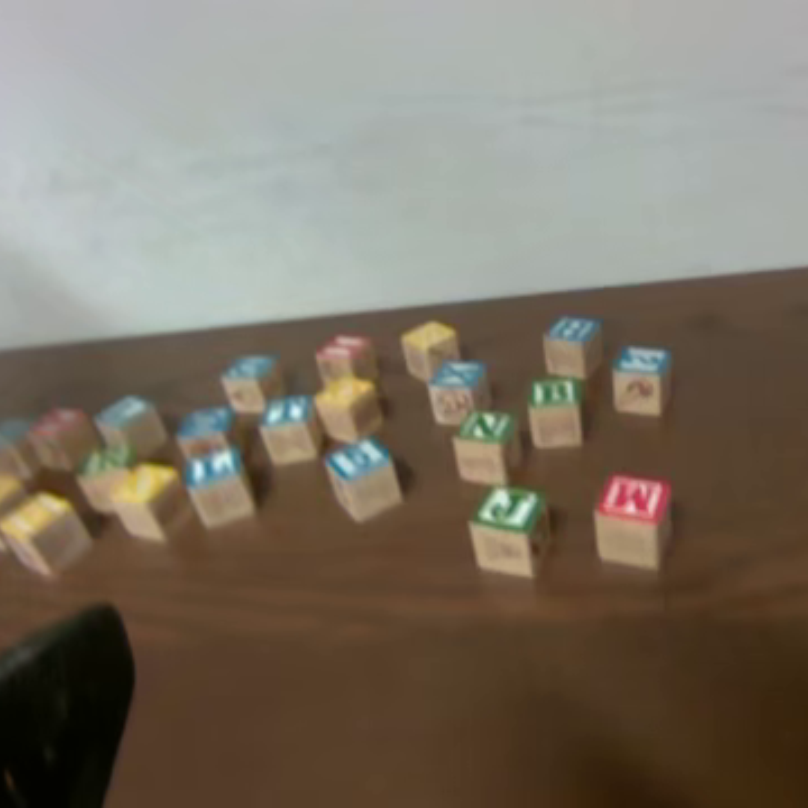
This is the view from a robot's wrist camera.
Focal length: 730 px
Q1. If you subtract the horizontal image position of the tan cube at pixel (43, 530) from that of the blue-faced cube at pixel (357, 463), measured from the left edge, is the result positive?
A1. yes

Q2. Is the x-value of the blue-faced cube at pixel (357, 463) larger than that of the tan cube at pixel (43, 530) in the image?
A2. yes

